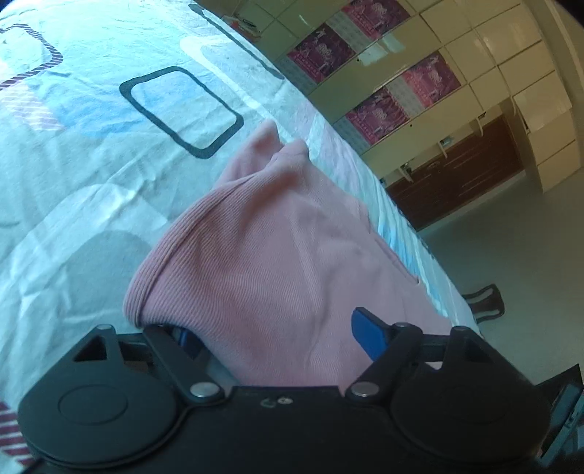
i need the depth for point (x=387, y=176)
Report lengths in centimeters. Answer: ~277.7 centimeters
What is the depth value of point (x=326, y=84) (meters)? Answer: ~2.024 meters
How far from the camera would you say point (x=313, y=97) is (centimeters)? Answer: ~212.2 centimeters
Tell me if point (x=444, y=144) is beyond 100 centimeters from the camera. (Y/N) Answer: Y
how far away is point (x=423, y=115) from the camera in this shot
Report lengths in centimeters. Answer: ~201.4 centimeters
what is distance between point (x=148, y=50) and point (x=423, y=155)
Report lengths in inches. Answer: ~120.8 inches
